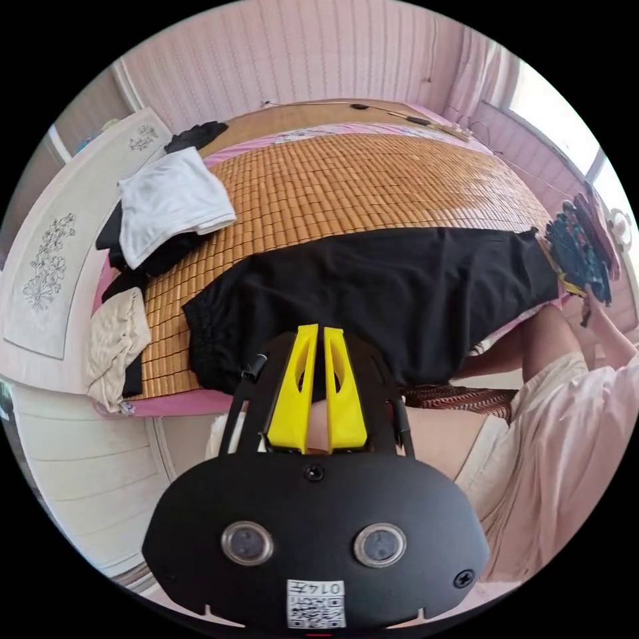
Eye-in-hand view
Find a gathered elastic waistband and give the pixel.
(x=203, y=339)
